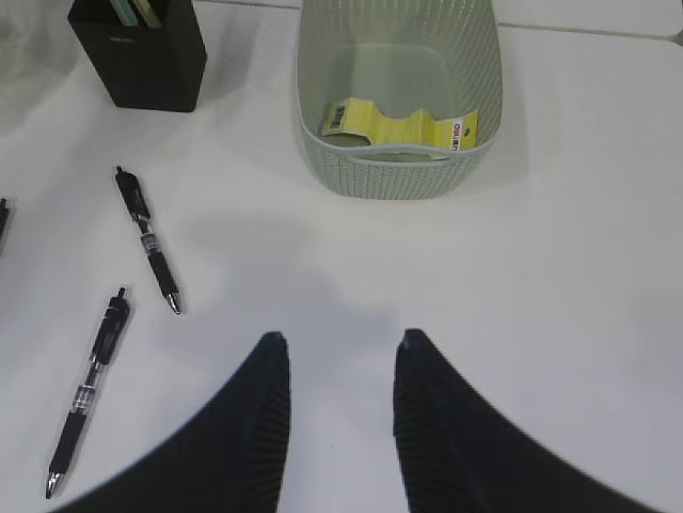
which is deeper the yellow waste paper at (399, 125) or the pens at (91, 391) Answer: the yellow waste paper
Can you tell if the pen holder at (139, 55) is more than 69 centimeters away from the camera? Answer: no
does the surface at (397, 50) sit closer to the lens than the surface at (479, 108) does Answer: no
Estimate the true distance between the surface at (506, 70) and the pens at (91, 391). Report lengths in cm. No need to be exact. Answer: approximately 46 centimeters
Would the surface at (506, 70) be farther from the viewpoint than the surface at (298, 398)? Answer: yes
Which sits closer to the camera, the basket at (399, 95) or the surface at (362, 253), in this frame? Answer: the surface at (362, 253)
If I'm looking through this camera, how far away is the surface at (250, 118) (cm)? No need to be exact. Answer: approximately 49 centimeters
